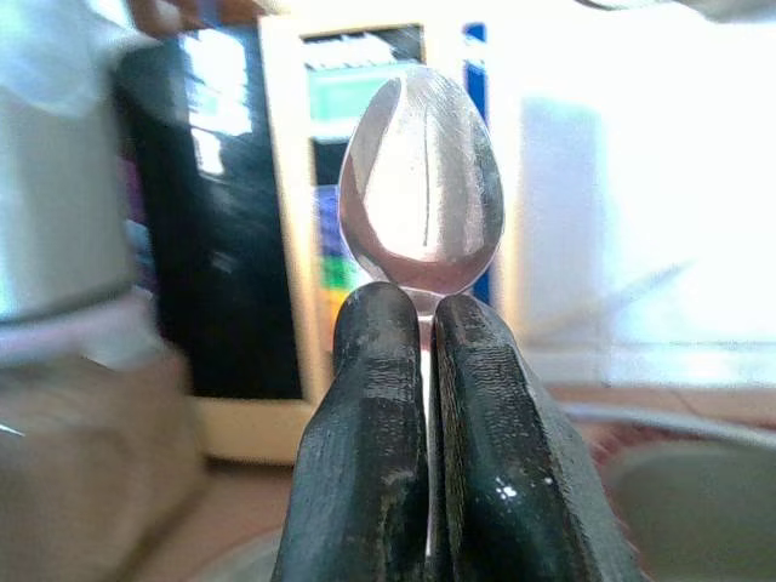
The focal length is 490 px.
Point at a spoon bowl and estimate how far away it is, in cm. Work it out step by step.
Position in the image: (420, 182)
Edge pixels: (363, 266), (481, 117)
Apparent size = √((481 − 363)² + (266 − 117)²) = 190 px
Actual size ≈ 4.5 cm
Depth = focal length × actual size / apparent size = 490 × 4.5 / 190 = 11.6 cm
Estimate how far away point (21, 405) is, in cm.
22.2
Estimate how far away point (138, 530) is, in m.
0.267
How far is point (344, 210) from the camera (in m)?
0.118
